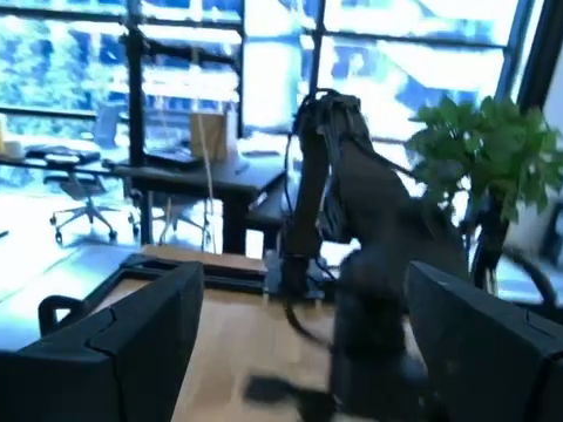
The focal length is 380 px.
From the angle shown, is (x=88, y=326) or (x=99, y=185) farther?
(x=99, y=185)

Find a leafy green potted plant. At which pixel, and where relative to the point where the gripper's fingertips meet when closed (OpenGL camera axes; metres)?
(492, 148), offset (0.276, 0.105, -0.408)

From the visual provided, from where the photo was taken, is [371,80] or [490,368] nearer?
[490,368]

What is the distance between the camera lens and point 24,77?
311.5 cm

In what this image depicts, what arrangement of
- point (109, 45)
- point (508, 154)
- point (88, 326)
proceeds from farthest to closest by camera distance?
1. point (109, 45)
2. point (508, 154)
3. point (88, 326)

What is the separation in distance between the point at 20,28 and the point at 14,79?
40.7cm

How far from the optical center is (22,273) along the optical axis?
2.31 meters

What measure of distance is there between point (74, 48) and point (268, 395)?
3380 mm

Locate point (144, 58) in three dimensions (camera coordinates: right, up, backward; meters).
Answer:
(-0.394, 0.441, -1.085)

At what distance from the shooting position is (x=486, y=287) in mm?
703

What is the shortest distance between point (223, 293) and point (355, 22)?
268.2 cm

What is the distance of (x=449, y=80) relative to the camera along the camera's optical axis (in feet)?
9.43

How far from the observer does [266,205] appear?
111.4 cm

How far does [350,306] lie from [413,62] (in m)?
2.99

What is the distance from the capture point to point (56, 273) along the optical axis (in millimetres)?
2349

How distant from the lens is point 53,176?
294.9 centimetres

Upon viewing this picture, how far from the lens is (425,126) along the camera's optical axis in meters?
0.59

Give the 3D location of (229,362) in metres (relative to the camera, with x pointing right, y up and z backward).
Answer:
(-0.081, -0.236, -0.584)
